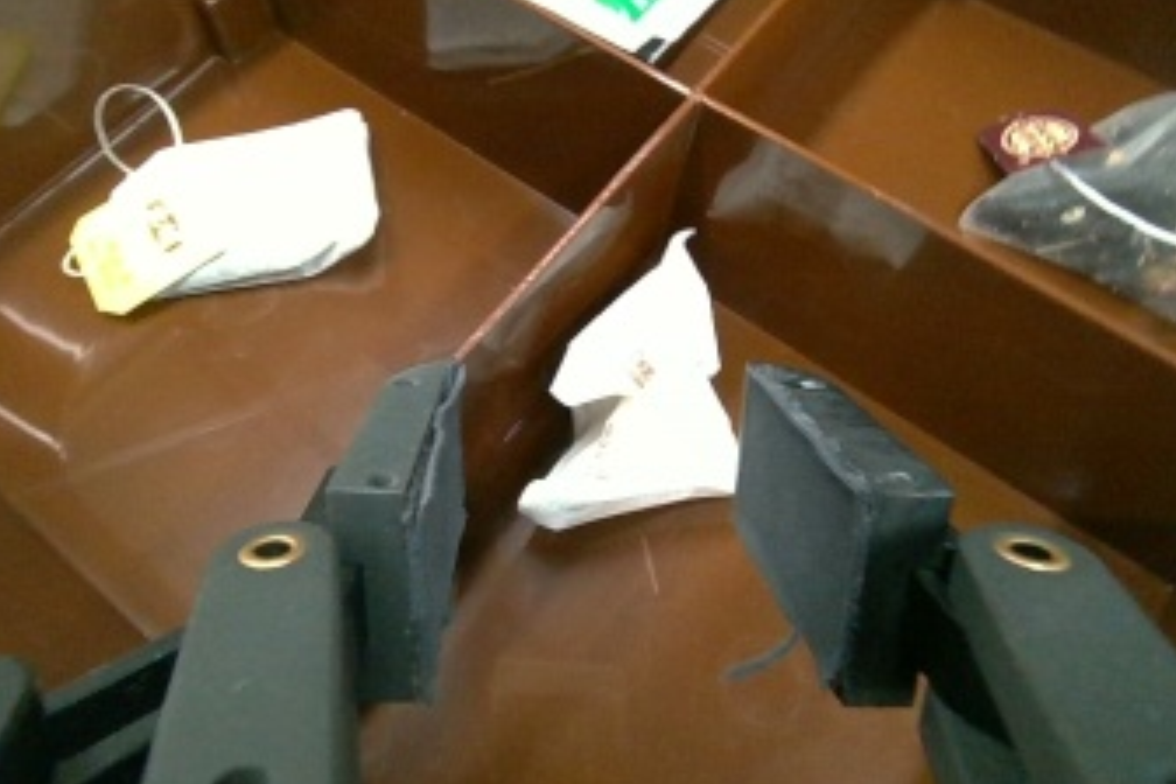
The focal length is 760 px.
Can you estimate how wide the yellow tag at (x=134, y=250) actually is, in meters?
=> around 0.023m
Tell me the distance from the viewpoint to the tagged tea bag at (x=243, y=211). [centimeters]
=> around 16.3cm
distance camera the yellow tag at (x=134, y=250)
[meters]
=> around 0.161m
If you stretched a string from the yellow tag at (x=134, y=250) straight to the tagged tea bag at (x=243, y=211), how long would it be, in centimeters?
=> around 2.4cm
